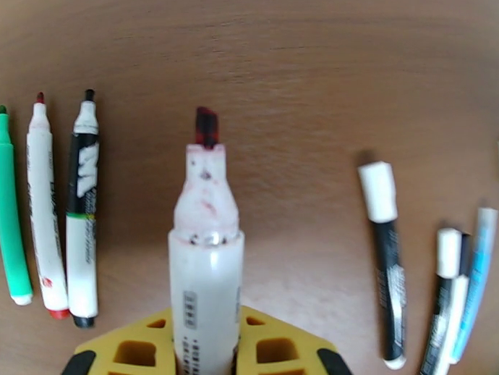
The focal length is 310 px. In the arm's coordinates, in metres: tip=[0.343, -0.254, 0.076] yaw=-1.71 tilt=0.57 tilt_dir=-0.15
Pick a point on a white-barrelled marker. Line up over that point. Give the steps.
White-barrelled marker: at (205, 267)
Spot straight below the gripper: (216, 314)
Gap right in the image: about -0.003 m
Gap up in the image: about 0.026 m
Image right, in the arm's axes = (cos(yaw), sin(yaw)) = (cos(-1.71), sin(-1.71)) = (-0.139, -0.990)
Image up, in the arm's axes = (-sin(yaw), cos(yaw)) = (0.990, -0.139)
Move = gap right * image right + gap up * image up = -0.003 * (-0.139, -0.990) + 0.026 * (0.990, -0.139) = (0.026, -0.001) m
New position = tip + move = (0.343, -0.254) + (0.026, -0.001) = (0.369, -0.255) m
Length of the move = sqrt(0.026^2 + (-0.001)^2) = 0.026 m
Lined up already (within 0.02 m)? 0.026 >= 0.02, so no
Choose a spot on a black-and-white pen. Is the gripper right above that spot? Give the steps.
Black-and-white pen: at (83, 218)
Spot straight below the gripper: (216, 314)
Gap right in the image: about -0.065 m
Gap up in the image: about 0.026 m
Image right, in the arm's axes = (cos(yaw), sin(yaw)) = (cos(-1.71), sin(-1.71)) = (-0.139, -0.990)
Image up, in the arm's axes = (-sin(yaw), cos(yaw)) = (0.990, -0.139)
Move = gap right * image right + gap up * image up = -0.065 * (-0.139, -0.990) + 0.026 * (0.990, -0.139) = (0.035, 0.061) m
New position = tip + move = (0.343, -0.254) + (0.035, 0.061) = (0.378, -0.193) m
Length of the move = sqrt(0.035^2 + 0.061^2) = 0.070 m
Lined up (within 0.02 m)? 0.070 >= 0.02, so no
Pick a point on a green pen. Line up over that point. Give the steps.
Green pen: at (10, 214)
Spot straight below the gripper: (216, 314)
Gap right in the image: about -0.118 m
Gap up in the image: about 0.025 m
Image right, in the arm's axes = (cos(yaw), sin(yaw)) = (cos(-1.71), sin(-1.71)) = (-0.139, -0.990)
Image up, in the arm's axes = (-sin(yaw), cos(yaw)) = (0.990, -0.139)
Move = gap right * image right + gap up * image up = -0.118 * (-0.139, -0.990) + 0.025 * (0.990, -0.139) = (0.041, 0.113) m
New position = tip + move = (0.343, -0.254) + (0.041, 0.113) = (0.384, -0.141) m
Length of the move = sqrt(0.041^2 + 0.113^2) = 0.120 m
Lined up already (within 0.02 m)? 0.120 >= 0.02, so no
